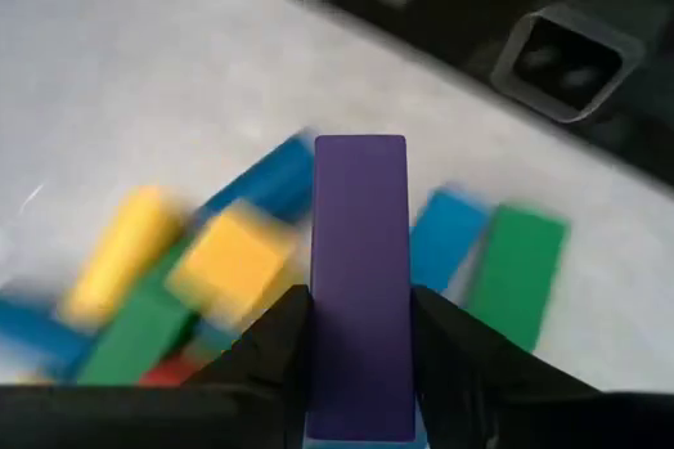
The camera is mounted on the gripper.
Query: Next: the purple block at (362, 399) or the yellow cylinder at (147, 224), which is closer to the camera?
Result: The purple block.
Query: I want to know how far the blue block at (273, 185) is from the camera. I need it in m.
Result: Approx. 0.183 m.
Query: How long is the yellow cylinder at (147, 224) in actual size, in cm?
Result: Approx. 6.8 cm.
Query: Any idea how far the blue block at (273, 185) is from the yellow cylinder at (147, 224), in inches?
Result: Approx. 2.4 in.
